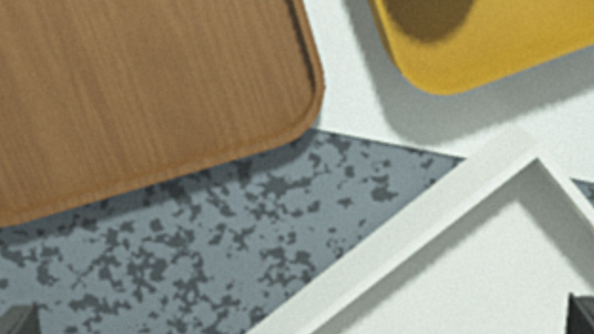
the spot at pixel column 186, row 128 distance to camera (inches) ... 16
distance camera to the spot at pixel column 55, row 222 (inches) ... 16
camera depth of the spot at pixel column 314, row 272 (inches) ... 17
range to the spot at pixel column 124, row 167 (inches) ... 16
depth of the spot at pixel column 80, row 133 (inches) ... 16
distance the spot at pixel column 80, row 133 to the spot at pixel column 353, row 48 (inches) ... 6
